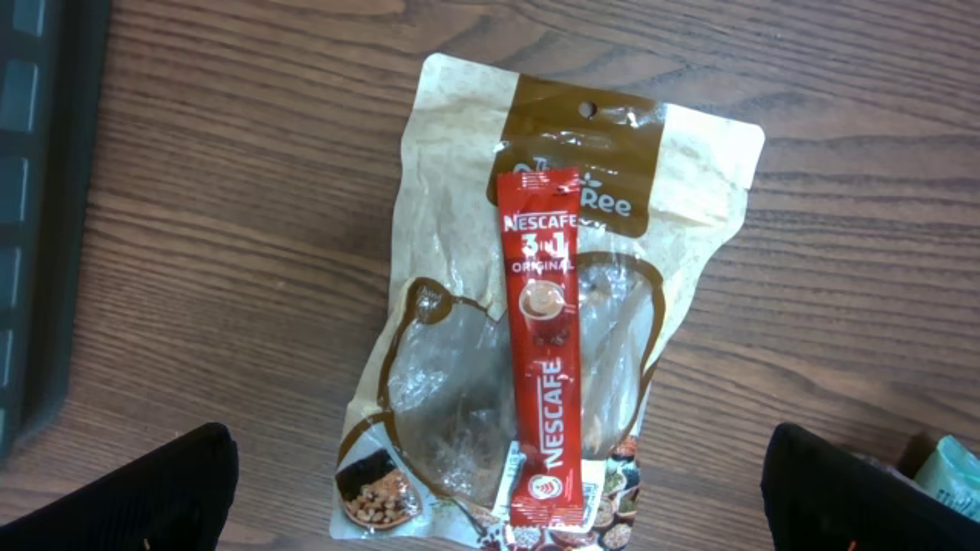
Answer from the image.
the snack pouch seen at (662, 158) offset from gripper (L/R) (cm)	right 7.5
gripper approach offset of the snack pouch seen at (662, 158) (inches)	5.8
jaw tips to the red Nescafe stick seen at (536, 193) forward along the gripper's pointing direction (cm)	12.5
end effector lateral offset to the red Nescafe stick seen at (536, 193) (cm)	right 1.8
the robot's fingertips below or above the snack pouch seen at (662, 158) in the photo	below
